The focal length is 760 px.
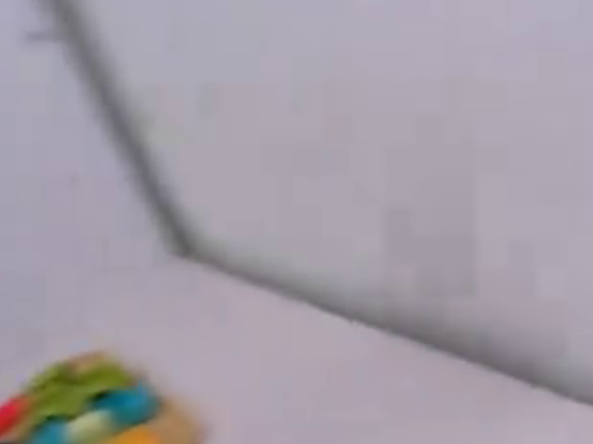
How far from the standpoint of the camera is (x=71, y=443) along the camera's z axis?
626 mm

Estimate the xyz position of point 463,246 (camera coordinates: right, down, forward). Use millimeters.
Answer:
(119, 18, 530)

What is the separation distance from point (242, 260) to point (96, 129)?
0.831ft

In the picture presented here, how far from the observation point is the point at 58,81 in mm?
906

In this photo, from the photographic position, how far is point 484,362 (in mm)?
576

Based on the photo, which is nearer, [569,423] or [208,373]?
[569,423]

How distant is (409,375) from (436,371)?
0.071 feet

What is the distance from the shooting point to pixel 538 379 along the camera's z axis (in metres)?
0.531

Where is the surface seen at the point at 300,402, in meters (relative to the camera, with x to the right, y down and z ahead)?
(0.004, 0.144, 0.596)

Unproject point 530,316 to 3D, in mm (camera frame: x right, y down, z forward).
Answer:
(162, 65, 507)

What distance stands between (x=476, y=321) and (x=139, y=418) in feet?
0.989

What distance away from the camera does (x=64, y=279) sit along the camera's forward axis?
0.937 metres

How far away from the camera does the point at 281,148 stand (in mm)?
666

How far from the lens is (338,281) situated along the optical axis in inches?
27.46

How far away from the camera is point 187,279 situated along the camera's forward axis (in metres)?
0.910

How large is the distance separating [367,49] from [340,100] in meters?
0.060

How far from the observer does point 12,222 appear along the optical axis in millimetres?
897

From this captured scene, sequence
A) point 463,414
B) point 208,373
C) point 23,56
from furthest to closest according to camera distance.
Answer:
point 23,56
point 208,373
point 463,414

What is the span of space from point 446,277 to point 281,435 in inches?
6.82

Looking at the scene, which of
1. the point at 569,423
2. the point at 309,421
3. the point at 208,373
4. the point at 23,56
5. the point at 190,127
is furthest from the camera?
the point at 23,56

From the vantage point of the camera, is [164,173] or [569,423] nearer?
[569,423]

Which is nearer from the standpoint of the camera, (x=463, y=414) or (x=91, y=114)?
(x=463, y=414)

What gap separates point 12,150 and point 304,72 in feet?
1.462
